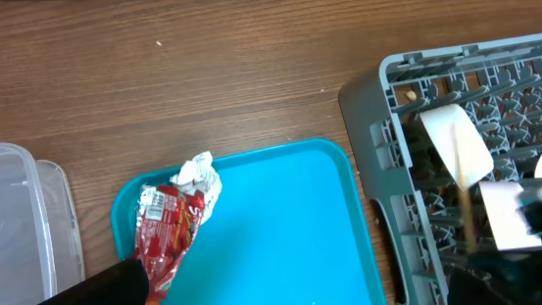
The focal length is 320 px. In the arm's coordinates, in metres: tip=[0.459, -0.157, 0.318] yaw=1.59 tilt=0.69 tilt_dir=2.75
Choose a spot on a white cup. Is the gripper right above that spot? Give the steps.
White cup: at (455, 138)
Spot straight below the gripper: (217, 229)
Offset right in the image ~ 0.272 m
Offset up in the image ~ 0.115 m
Image right, in the arm's axes = (cos(yaw), sin(yaw)) = (cos(1.59), sin(1.59)) = (-0.019, 1.000)
Image up, in the arm's axes = (-sin(yaw), cos(yaw)) = (-1.000, -0.019)
Move = offset right * image right + offset up * image up = 0.272 * (-0.019, 1.000) + 0.115 * (-1.000, -0.019) = (-0.120, 0.270) m
Target = tip + move = (0.459, -0.157) + (-0.120, 0.270) = (0.339, 0.113) m
Distance to move = sqrt((-0.120)**2 + 0.270**2) = 0.295 m
Lined up (within 0.02 m)? 0.295 >= 0.02, so no
